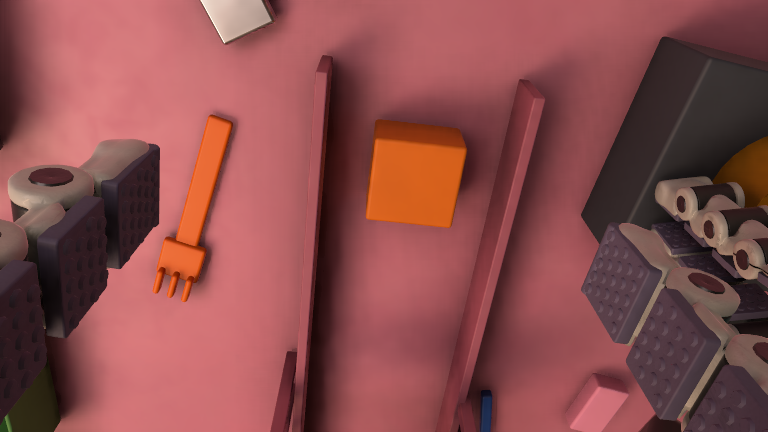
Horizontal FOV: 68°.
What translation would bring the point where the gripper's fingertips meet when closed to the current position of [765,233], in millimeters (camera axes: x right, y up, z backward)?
(144, -5, -64)

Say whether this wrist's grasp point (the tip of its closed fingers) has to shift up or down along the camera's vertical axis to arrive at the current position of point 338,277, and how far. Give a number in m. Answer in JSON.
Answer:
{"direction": "down", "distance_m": 0.038}

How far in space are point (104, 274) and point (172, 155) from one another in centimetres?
22.1

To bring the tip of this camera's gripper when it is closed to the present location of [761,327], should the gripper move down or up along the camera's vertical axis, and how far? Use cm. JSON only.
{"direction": "down", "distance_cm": 4.3}

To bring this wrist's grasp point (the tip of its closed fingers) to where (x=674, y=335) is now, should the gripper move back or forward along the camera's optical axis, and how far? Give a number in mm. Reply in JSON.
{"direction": "back", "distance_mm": 33}

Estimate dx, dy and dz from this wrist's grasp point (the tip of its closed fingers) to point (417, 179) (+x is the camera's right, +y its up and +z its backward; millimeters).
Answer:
(17, 21, -147)

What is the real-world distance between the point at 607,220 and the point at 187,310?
10.60 inches

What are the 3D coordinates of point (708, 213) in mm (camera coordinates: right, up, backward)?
(133, 1, -232)

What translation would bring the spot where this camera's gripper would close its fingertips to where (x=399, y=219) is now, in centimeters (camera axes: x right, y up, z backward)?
(0.8, -0.1, -15.9)

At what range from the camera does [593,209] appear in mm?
328

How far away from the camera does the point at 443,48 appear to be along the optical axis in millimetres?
296

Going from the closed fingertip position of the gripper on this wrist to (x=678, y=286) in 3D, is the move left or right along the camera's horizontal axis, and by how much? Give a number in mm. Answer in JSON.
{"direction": "right", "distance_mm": 65}

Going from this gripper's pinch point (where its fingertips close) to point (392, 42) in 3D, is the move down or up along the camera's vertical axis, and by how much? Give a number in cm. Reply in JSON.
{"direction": "up", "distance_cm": 9.2}

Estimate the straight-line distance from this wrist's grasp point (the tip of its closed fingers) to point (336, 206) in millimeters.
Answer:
193

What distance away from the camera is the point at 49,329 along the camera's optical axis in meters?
0.105

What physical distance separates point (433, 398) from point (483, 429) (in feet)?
0.149

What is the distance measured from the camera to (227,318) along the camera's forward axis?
0.380m

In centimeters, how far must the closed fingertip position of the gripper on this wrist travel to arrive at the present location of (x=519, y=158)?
15.8

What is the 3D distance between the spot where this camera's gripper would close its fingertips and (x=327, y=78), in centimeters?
13.9

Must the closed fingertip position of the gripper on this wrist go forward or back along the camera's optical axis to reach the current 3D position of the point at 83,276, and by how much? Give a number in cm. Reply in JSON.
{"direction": "back", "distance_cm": 4.2}
